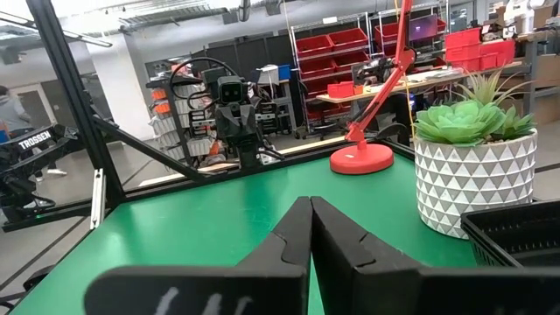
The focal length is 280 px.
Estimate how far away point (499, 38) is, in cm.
305.2
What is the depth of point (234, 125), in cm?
55.2
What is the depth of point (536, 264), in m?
0.28
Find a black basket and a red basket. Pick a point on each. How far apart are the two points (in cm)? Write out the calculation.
Black basket: pixel (512, 232), depth ≈ 28.5 cm
Red basket: pixel (351, 38), depth ≈ 386.1 cm
Offset across the image ≈ 186.1 cm
Depth offset = 386.1 - 28.5 = 357.6 cm
Total distance = sqrt(offset across the image^2 + depth offset^2) = sqrt(186.1^2 + 357.6^2) = 403.1 cm
